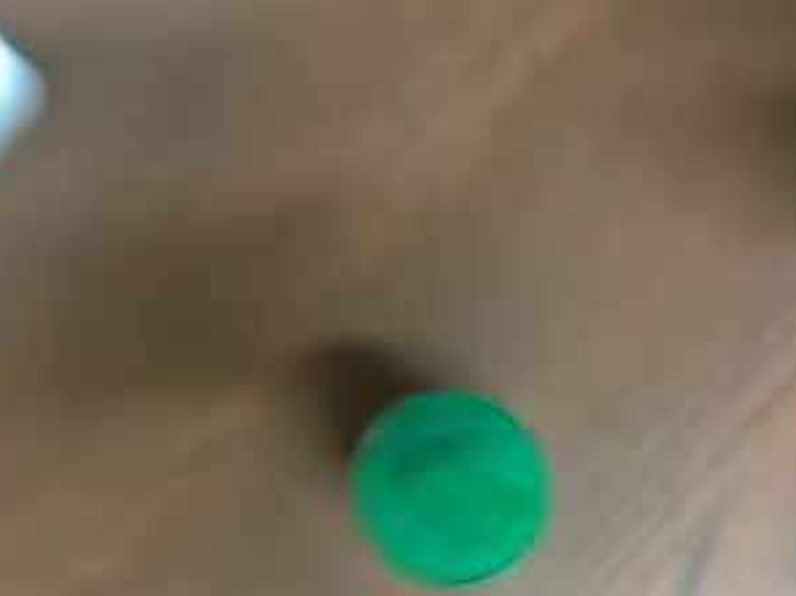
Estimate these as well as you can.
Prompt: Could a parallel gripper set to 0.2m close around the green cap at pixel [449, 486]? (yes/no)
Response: Yes

